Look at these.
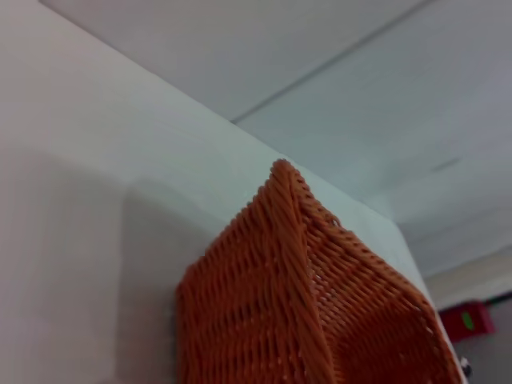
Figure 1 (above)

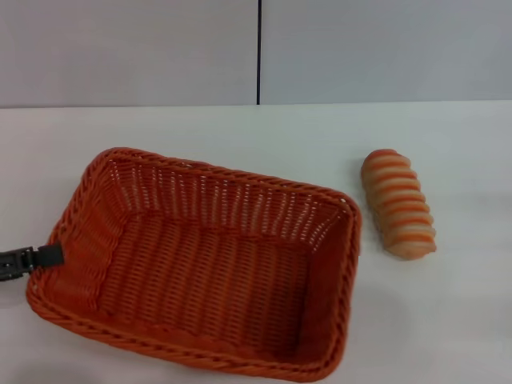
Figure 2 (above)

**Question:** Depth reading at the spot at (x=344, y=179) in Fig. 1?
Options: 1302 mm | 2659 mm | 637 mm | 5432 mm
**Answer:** 637 mm

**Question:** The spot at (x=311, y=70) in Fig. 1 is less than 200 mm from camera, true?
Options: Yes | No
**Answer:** No

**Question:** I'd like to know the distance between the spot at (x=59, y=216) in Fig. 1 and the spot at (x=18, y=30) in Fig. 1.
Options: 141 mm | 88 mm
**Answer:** 141 mm

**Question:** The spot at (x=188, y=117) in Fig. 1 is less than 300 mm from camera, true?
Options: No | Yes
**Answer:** No

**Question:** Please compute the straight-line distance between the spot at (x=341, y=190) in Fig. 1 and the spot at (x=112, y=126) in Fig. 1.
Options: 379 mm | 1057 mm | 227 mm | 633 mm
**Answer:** 379 mm

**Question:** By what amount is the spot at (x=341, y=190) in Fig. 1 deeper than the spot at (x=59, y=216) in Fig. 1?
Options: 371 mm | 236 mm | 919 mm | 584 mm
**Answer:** 371 mm

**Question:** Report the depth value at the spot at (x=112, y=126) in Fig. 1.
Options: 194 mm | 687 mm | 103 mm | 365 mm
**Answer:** 365 mm

